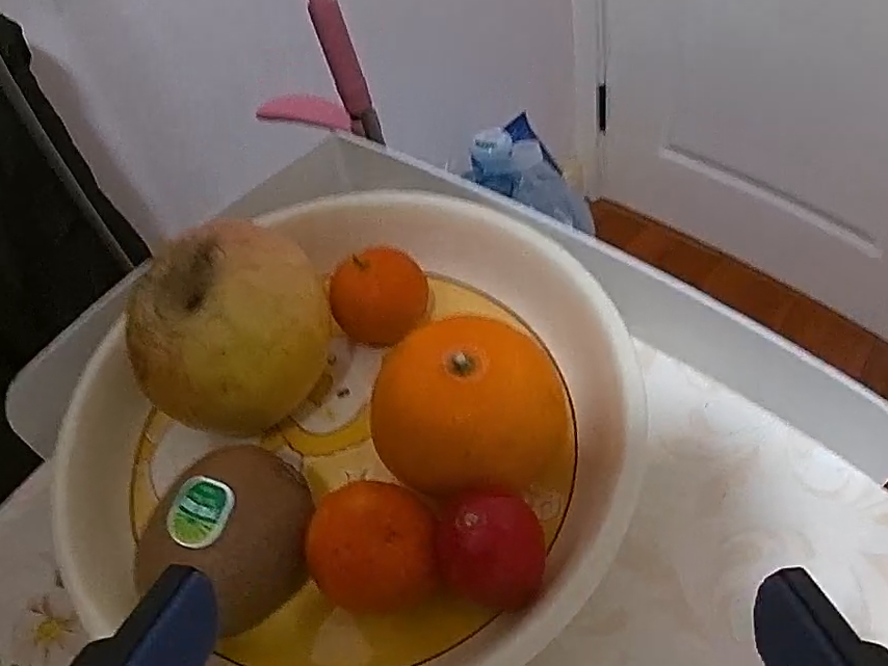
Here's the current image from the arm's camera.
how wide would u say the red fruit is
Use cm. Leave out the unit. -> 2.7
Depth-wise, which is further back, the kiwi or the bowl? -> bowl
